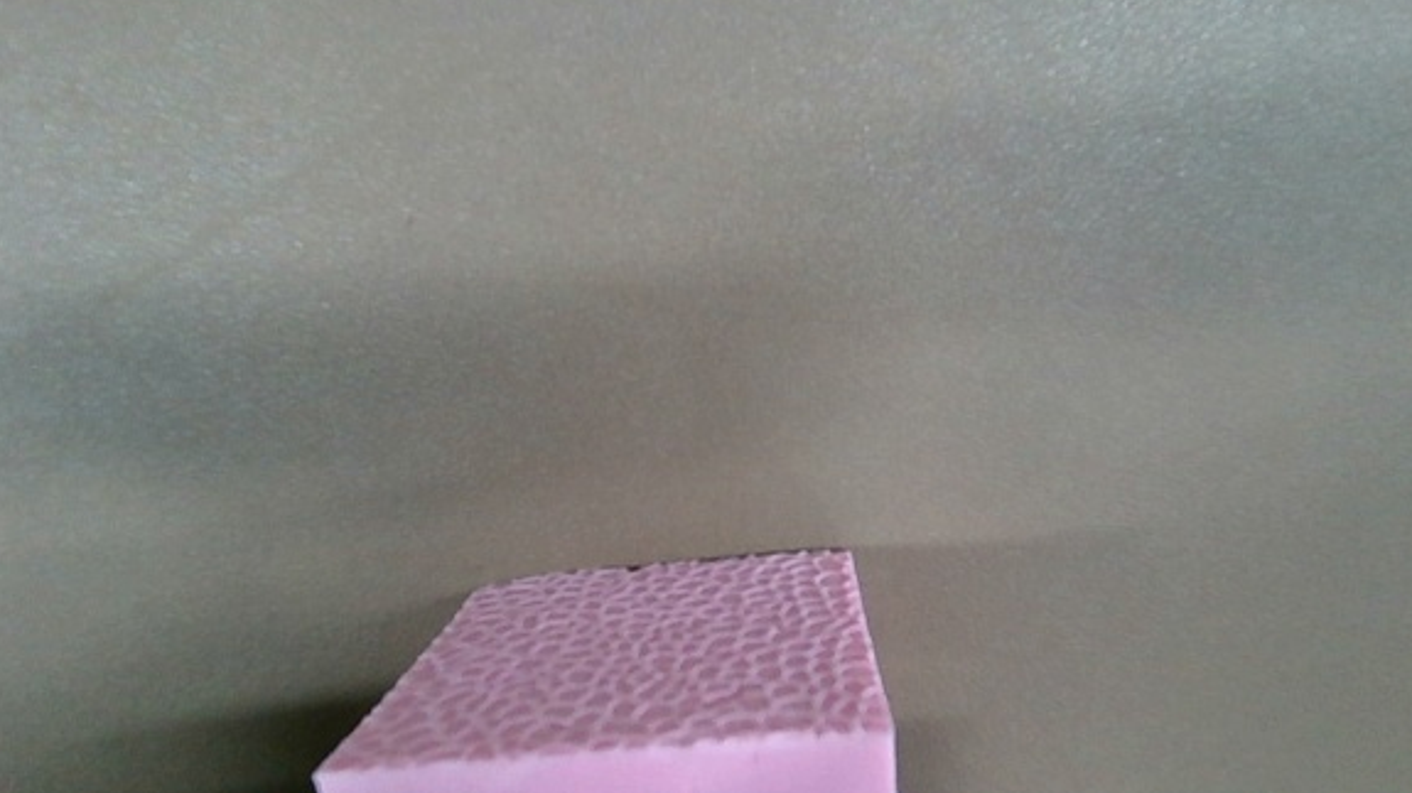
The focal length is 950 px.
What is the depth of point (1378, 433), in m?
0.152
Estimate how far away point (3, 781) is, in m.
0.163
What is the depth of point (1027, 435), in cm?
15.1
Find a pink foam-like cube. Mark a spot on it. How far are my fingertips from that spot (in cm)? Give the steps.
Where the fingertips would meet: pixel (674, 786), depth ~ 16.4 cm
Pink foam-like cube: pixel (664, 732), depth ~ 9.5 cm
Forward = object depth - fingertip depth = 9.5 - 16.4 = -6.9 cm
Right of the fingertips ~ 0.3 cm
Down from the fingertips ~ -3.0 cm
Distance = sqrt(forward**2 + right**2 + down**2) = sqrt((-6.9)**2 + 0.3**2 + (-3.0)**2) = 7.5 cm
